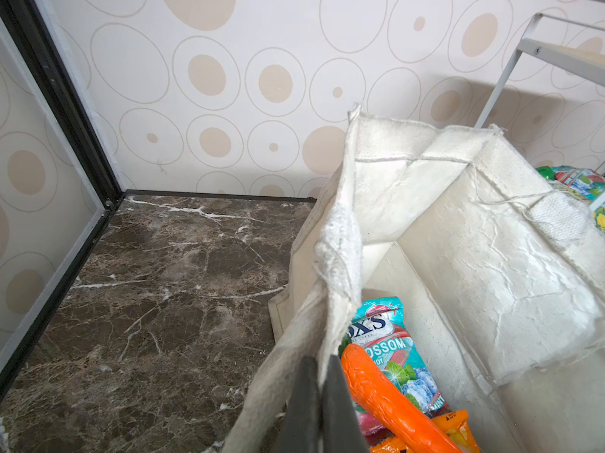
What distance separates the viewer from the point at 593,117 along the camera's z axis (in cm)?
52.0

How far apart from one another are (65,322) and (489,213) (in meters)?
0.51

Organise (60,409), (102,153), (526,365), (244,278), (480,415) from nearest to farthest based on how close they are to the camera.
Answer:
1. (526,365)
2. (480,415)
3. (60,409)
4. (244,278)
5. (102,153)

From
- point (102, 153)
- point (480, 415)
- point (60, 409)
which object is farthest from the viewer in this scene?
point (102, 153)

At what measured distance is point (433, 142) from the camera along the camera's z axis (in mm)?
186

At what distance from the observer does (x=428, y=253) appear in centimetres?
27.9

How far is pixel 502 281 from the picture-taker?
0.701 feet

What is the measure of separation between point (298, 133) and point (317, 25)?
16.8 cm

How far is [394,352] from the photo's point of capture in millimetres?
251

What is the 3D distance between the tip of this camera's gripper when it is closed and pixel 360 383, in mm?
145

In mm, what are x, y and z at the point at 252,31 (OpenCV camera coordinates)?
(-75, -279, 394)

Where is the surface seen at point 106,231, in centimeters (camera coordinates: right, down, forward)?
(-33.3, 0.8, 45.5)

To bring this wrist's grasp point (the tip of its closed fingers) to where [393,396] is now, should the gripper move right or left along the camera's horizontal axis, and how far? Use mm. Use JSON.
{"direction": "right", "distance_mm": 70}

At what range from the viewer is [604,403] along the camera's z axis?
16.4cm

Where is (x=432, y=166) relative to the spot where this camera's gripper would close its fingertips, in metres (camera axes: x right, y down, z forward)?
(0.104, -0.099, 0.113)

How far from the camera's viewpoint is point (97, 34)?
0.39 metres

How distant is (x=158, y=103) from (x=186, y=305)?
12.79 inches

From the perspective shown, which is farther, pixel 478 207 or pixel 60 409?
pixel 60 409

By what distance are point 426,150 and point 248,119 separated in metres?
0.38

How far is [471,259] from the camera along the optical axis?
0.23m

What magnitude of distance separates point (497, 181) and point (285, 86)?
36.7 cm

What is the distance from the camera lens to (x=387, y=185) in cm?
20.6

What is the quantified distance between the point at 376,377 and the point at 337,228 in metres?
0.17

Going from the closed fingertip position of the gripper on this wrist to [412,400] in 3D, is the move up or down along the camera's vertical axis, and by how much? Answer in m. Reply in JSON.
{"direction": "down", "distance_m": 0.095}

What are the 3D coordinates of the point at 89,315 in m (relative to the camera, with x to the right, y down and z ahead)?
(-0.285, 0.111, 0.358)

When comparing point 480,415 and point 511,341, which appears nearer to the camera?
point 511,341

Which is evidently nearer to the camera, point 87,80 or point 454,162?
point 454,162
